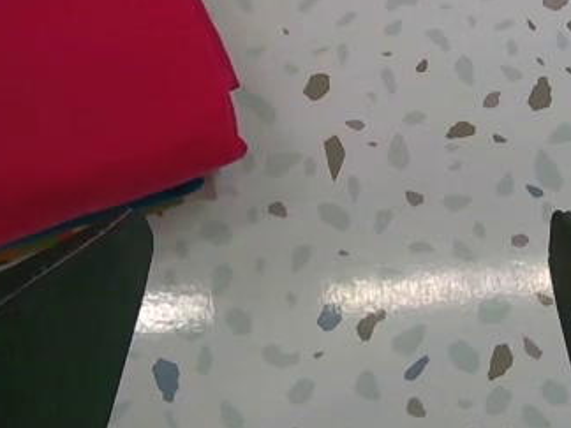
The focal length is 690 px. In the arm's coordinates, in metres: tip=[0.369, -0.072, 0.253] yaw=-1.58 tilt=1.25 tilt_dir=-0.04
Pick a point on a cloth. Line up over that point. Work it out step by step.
Cloth: at (18, 62)
Where the gripper would land: (321, 333)
Offset right in the picture ≈ -0.133 m
Offset up in the picture ≈ 0.098 m
Picture right, in the arm's axes = (cos(yaw), sin(yaw)) = (cos(-1.58), sin(-1.58)) = (-0.009, -1.000)
Picture up, in the arm's axes = (-sin(yaw), cos(yaw)) = (1.000, -0.009)
Move = offset right · picture right + offset up · picture up = -0.133 · (-0.009, -1.000) + 0.098 · (1.000, -0.009) = (0.099, 0.132) m
Goal = tip + move = (0.369, -0.072) + (0.099, 0.132) = (0.468, 0.060) m
Distance to move = √(0.099² + 0.132²) = 0.165 m
Lined up to begin with (within 0.02 m)? 0.165 ≥ 0.02, so no
